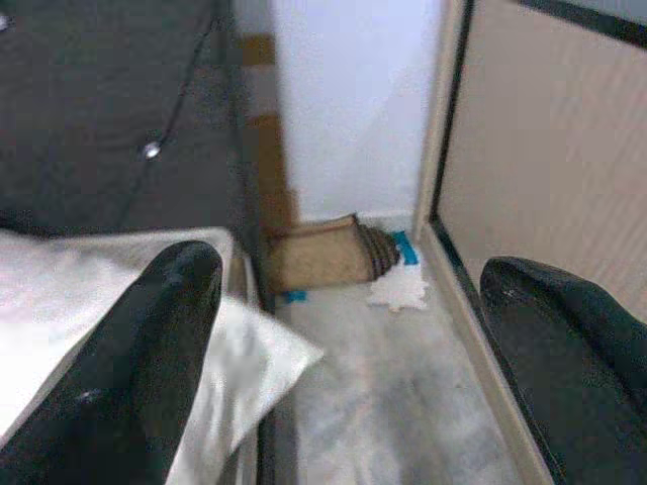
Query: How much distance separates the camera from the point at column 192, row 318 (m)? Leave out the unit.
Result: 0.081
Query: Depth estimate for the point at column 132, row 64, please. (in m) Leave out the unit.
Result: 0.548
Query: what depth is the point at column 433, row 346 at
(in m) Leave out the unit.
Result: 1.005
Query: What distance is the point at column 282, row 342 from the camera at (m)? Leave out the unit.
Result: 0.465
Query: Which is the more distant of the point at column 121, row 122 and the point at column 264, row 396?
Result: point at column 121, row 122
